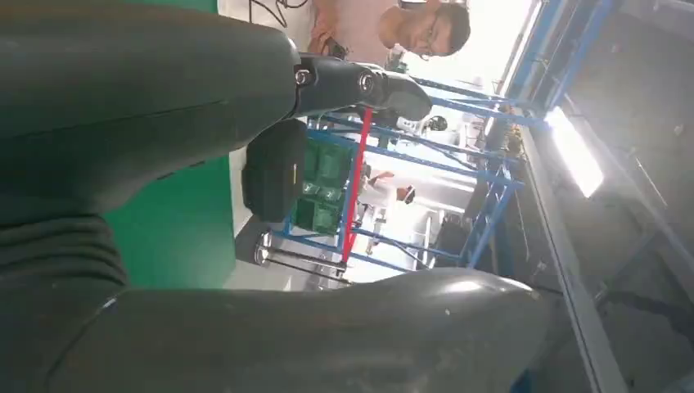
**Question:** How far into the scene is the spot at pixel column 327, row 30, counting from the camera?
**Answer:** 1.23 meters.

**Question:** Tell me the distance from the viewpoint to the spot at pixel column 353, row 42.
**Answer:** 1.35 meters.

**Question:** What is the depth value of the spot at pixel column 326, row 24?
**Answer:** 1.23 meters.

**Question:** Let me check the distance from the spot at pixel column 353, row 42 to the spot at pixel column 326, row 24.
**Answer:** 0.16 meters.

**Question:** Give me the depth of the spot at pixel column 385, row 34.
**Answer:** 1.34 meters.

